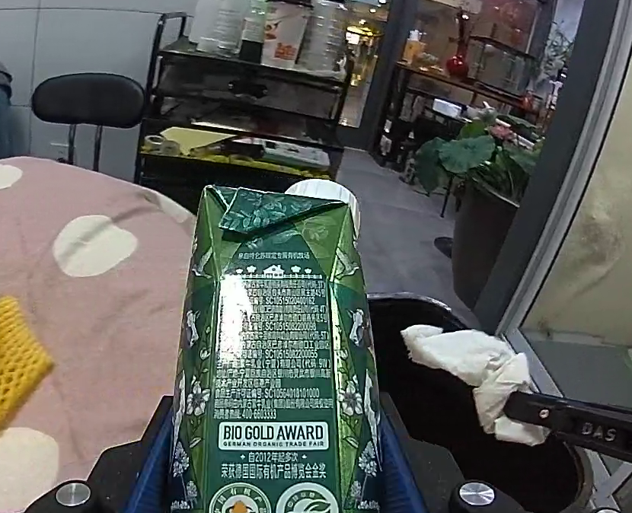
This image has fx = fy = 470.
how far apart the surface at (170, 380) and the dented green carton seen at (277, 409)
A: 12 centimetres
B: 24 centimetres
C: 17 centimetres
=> C
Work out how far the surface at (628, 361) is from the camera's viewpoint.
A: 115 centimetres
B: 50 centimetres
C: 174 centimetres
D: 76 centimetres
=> C
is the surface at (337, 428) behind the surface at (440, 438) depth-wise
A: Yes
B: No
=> B
